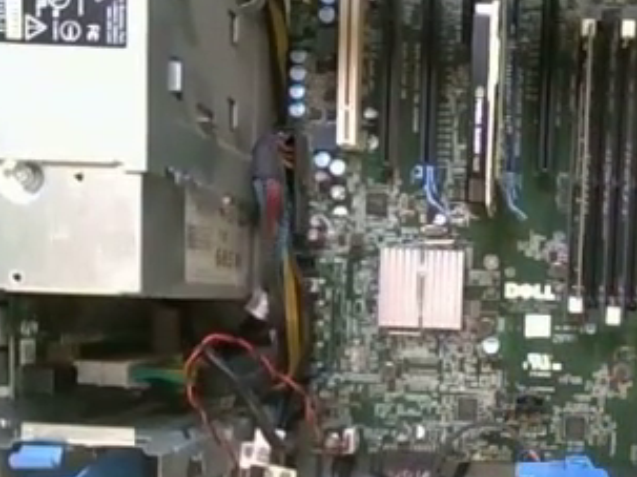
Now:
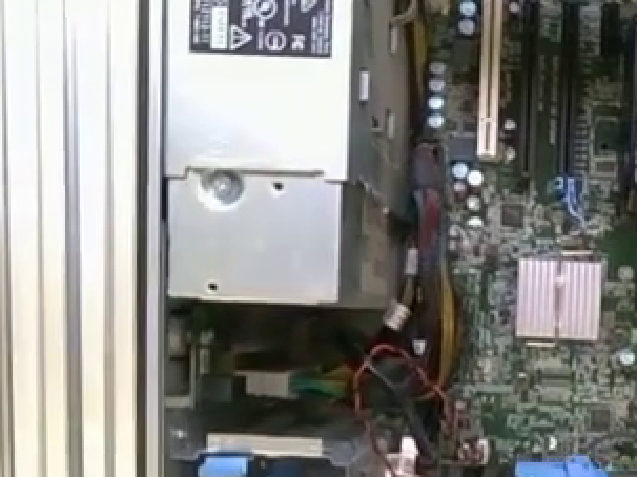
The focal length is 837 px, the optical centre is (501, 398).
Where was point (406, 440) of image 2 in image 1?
[256, 429]
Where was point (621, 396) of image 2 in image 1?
[487, 385]
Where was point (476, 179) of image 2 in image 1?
[338, 168]
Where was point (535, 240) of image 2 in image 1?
[399, 229]
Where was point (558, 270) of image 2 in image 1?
[420, 259]
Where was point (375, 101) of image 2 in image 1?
[200, 91]
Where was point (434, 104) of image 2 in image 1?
[295, 92]
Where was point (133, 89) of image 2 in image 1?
out of view
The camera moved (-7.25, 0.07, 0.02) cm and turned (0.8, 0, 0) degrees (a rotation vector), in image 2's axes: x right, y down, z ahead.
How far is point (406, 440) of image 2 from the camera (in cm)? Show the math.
Same point in image 1: (256, 429)
Lens distortion: small
With the camera's turn undone = (256, 429) rotated by (-0.8, 0, 0) degrees = (256, 441)
Shift in x = 256 - 406 = -150 px
Pixels from centre = 256 - 501 = -245 px
Depth = (focal length · move right - pixels from centre · move ahead) / shift = (837 · (-7.25) - (-245) · 0.02) / (-150) = (-6068.25 - (-4.9)) / (-150) = -6063.35 / (-150) = 40.4 cm
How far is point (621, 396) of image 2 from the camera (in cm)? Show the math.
Same point in image 1: (487, 385)
Lens distortion: small
With the camera's turn undone = (487, 385) rotated by (-0.8, 0, 0) degrees = (487, 397)
Shift in x = 487 - 621 = -134 px
Pixels from centre = 487 - 501 = -14 px
Depth = (focal length · move right - pixels from centre · move ahead) / shift = (837 · (-7.25) - (-14) · 0.02) / (-134) = (-6068.25 - (-0.28)) / (-134) = -6067.97 / (-134) = 45.3 cm
